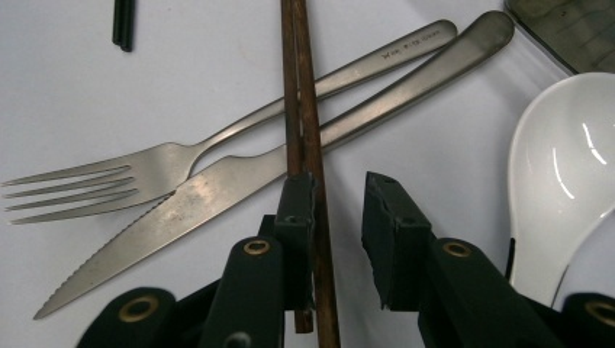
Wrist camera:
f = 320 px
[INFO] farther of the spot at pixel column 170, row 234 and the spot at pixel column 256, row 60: The spot at pixel column 256, row 60
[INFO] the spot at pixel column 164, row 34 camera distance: 15.7 centimetres
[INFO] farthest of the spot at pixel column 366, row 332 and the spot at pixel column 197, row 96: The spot at pixel column 197, row 96
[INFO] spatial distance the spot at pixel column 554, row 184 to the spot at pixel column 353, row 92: 8.6 centimetres
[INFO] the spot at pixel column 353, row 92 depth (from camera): 14.0 centimetres
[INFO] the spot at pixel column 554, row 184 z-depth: 11.6 centimetres
